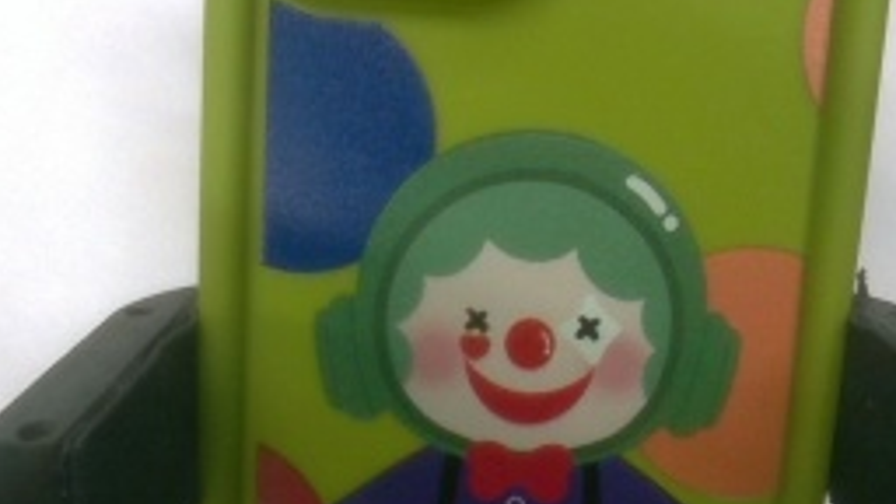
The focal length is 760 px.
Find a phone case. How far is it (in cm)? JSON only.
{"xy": [540, 43], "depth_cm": 7.2}
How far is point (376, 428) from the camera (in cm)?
7.8
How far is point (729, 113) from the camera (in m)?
0.073
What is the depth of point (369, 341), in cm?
7.6
